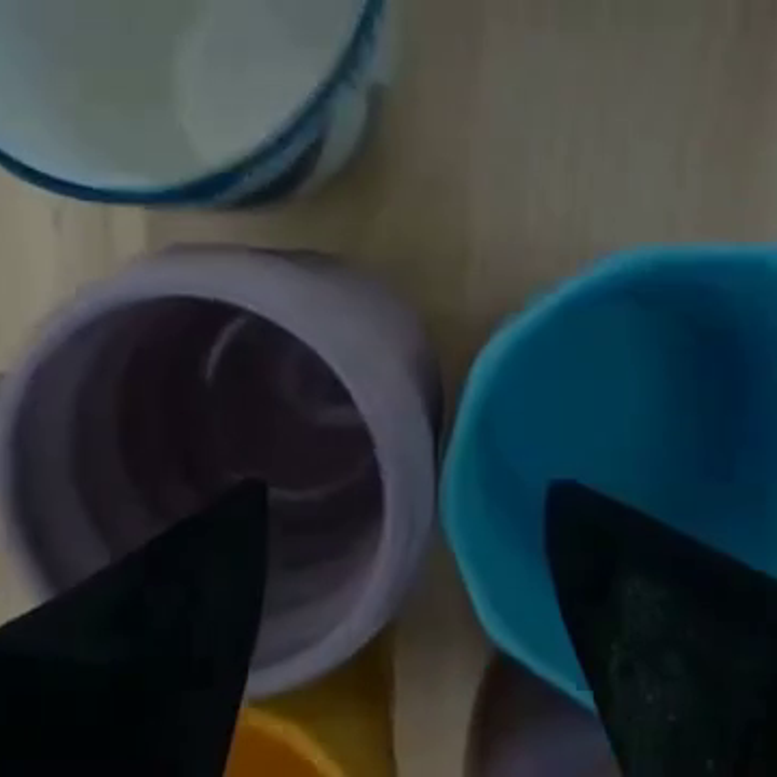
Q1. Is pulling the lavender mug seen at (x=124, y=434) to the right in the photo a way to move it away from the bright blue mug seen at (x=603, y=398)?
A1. no

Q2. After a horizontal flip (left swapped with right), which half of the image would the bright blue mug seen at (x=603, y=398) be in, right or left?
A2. left

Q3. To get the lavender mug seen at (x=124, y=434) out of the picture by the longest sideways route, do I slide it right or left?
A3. right

